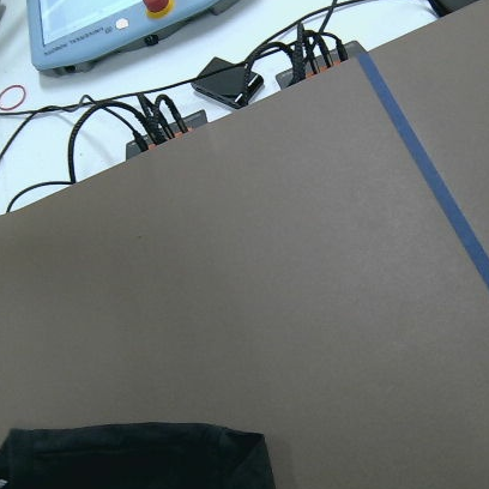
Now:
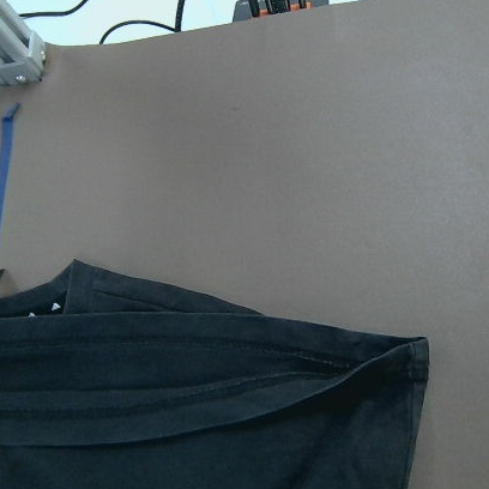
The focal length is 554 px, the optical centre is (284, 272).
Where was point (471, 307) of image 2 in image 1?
[401, 355]
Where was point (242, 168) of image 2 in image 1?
[158, 289]
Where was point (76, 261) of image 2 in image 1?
[13, 430]
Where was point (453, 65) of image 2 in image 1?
[322, 146]
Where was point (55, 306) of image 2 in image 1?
[2, 482]
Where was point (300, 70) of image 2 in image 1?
[189, 187]
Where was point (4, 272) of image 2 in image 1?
out of view
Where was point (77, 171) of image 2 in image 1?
[1, 338]
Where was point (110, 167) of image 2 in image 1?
[32, 324]
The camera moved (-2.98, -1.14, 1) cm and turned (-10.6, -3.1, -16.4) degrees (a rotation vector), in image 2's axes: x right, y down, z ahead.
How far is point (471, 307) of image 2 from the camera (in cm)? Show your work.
Same point in image 1: (401, 355)
Lens distortion: small
Corrected for the turn = (401, 355) rotated by (10.6, 3.1, 16.4) degrees = (417, 287)
Parallax in x = 417 − 471 = -54 px
Pixels from centre = 417 − 284 = 133 px
Depth = (focal length × move right − pixels from centre × move ahead) ÷ parallax = (554 × (-2.98) − 133 × 1) ÷ (-54) = (-1650.92 − 133) ÷ (-54) = -1783.92 ÷ (-54) = 33.0 cm
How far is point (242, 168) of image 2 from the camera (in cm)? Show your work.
Same point in image 1: (158, 289)
Lens distortion: small
Corrected for the turn = (158, 289) rotated by (10.6, 3.1, 16.4) degrees = (202, 155)
Parallax in x = 202 − 242 = -40 px
Pixels from centre = 202 − 284 = -82 px
Depth = (focal length × move right − pixels from centre × move ahead) ÷ parallax = (554 × (-2.98) − (-82) × 1) ÷ (-40) = (-1650.92 − (-82)) ÷ (-40) = -1568.92 ÷ (-40) = 39.2 cm
